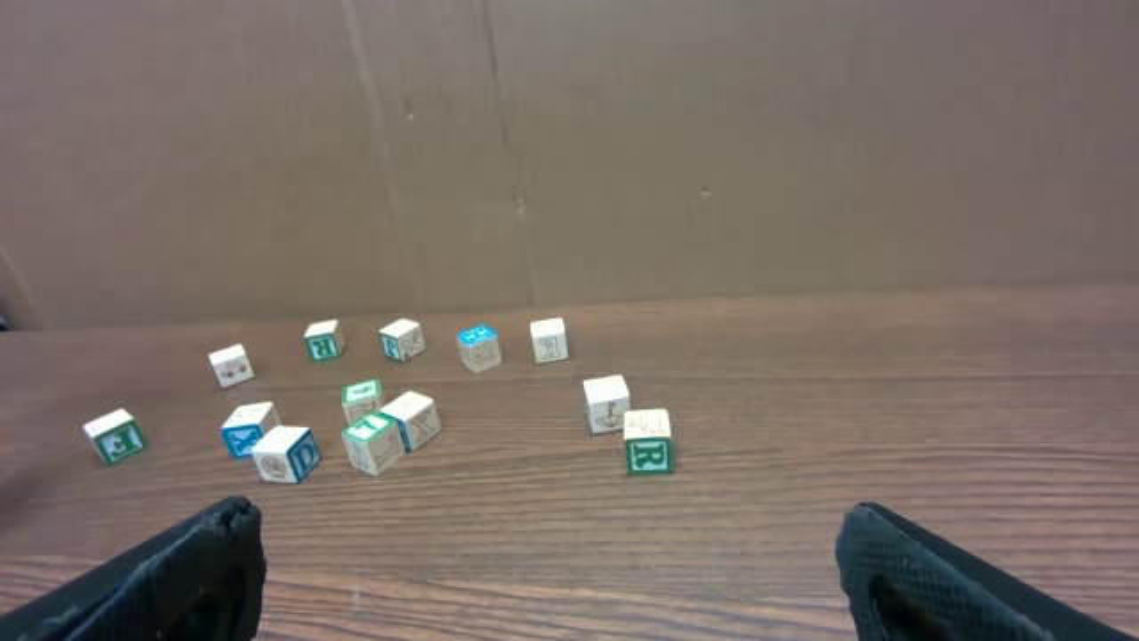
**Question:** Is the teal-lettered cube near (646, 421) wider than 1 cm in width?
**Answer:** Yes

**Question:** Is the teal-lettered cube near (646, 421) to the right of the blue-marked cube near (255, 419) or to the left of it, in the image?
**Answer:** Right

